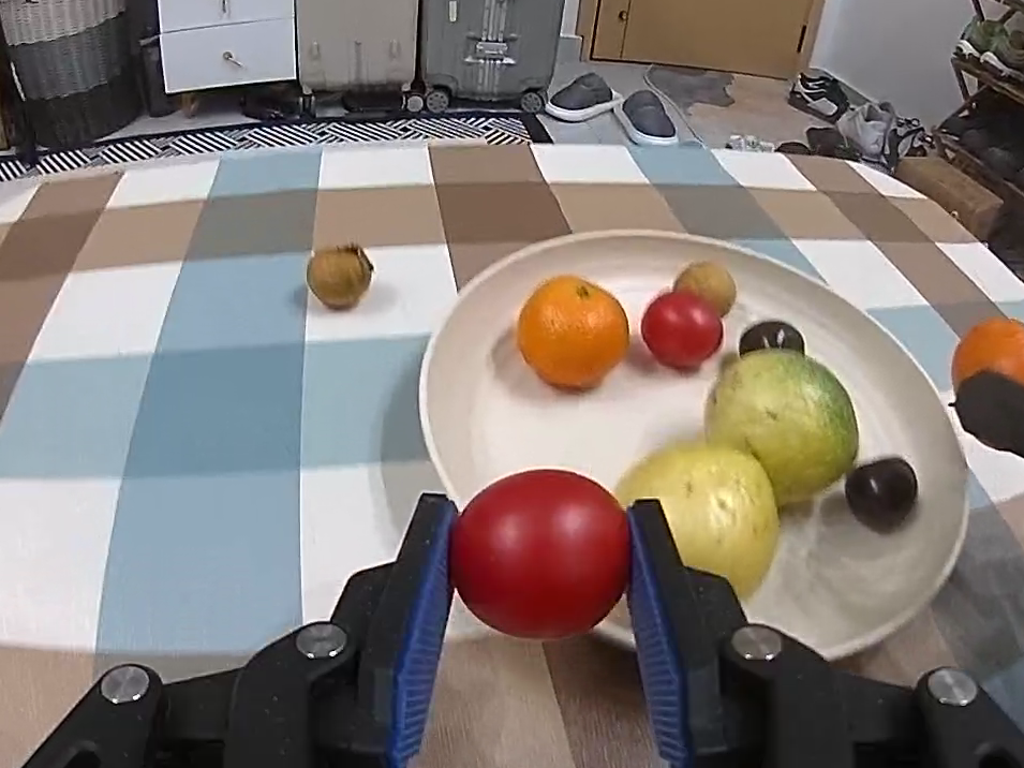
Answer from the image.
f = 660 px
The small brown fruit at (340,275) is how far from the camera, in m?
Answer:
0.258
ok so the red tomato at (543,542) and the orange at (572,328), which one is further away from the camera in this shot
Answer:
orange
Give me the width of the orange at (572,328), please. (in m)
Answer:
0.038
